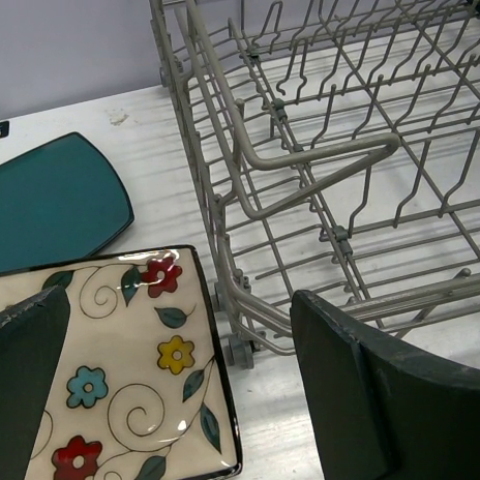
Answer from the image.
**On the screen, to get to the cream flowered square plate located at (139, 421), which vertical direction does the dish rack located at (366, 157) need to take?
[a] up
[b] down**
[b] down

**Horizontally in the frame, is the hand to the right or left of the teal square plate located at (51, 206)?
[a] right
[b] left**
[a] right

**Pick left or right: where is the gripper relative to the cream flowered square plate located at (139, 421) in the picture?
[a] right
[b] left**
[a] right

